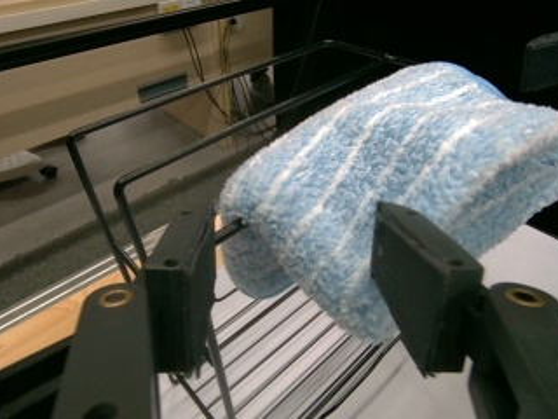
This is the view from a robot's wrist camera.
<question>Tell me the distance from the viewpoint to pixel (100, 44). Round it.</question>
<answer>Approx. 88 cm.</answer>
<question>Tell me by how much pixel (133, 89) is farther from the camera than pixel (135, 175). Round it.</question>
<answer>Approx. 120 cm.</answer>
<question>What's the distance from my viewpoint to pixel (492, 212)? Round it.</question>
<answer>Approx. 13 cm.</answer>
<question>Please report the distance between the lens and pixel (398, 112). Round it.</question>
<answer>Approx. 14 cm.</answer>
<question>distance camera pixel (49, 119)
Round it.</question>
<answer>Approx. 119 cm.</answer>
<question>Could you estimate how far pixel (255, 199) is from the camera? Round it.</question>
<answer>Approx. 12 cm.</answer>
